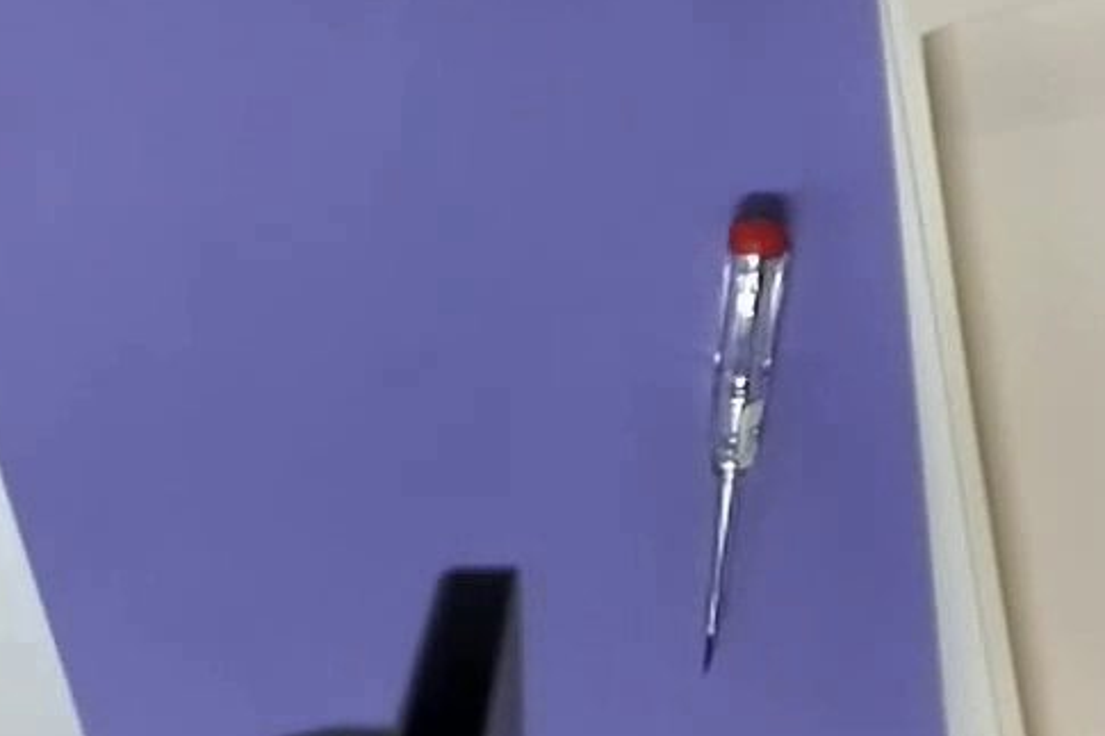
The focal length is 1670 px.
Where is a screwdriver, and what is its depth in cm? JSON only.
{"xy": [752, 285], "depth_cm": 45.3}
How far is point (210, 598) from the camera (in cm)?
48.9
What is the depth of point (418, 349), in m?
0.462
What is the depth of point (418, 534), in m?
0.484
